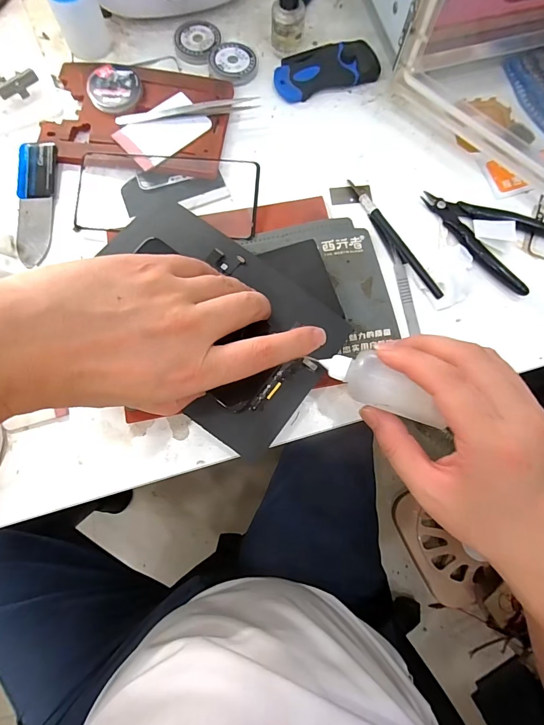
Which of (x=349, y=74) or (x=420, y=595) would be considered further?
(x=420, y=595)

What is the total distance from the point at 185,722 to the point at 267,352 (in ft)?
0.838

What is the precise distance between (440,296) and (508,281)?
0.062m

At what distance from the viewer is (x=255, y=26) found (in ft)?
1.228

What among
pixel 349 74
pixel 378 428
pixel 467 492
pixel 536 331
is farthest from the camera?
pixel 349 74

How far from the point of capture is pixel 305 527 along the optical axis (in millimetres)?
479

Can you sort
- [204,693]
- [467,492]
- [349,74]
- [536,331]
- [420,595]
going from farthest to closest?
1. [420,595]
2. [349,74]
3. [536,331]
4. [204,693]
5. [467,492]

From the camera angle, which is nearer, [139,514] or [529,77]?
[529,77]

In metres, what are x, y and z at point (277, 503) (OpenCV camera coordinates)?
(0.008, 0.200, 0.513)

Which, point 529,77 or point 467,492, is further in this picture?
point 529,77

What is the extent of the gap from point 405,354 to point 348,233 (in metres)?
0.157

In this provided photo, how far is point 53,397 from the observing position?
16.2 centimetres

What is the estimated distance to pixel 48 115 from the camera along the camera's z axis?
344 mm

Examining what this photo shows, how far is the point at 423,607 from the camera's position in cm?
91.7

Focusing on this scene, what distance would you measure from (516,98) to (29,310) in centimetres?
46.1

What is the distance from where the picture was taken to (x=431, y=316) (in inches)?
12.15

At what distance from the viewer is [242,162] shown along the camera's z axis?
33.8 centimetres

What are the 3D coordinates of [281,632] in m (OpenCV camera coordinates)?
(0.008, 0.235, 0.315)

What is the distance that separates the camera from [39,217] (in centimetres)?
32.1

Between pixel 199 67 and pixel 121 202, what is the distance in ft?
0.551

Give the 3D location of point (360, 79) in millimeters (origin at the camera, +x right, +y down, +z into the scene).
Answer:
(87, -276, 353)

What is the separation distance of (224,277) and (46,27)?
382 millimetres

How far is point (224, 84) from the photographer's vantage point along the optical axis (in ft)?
1.159
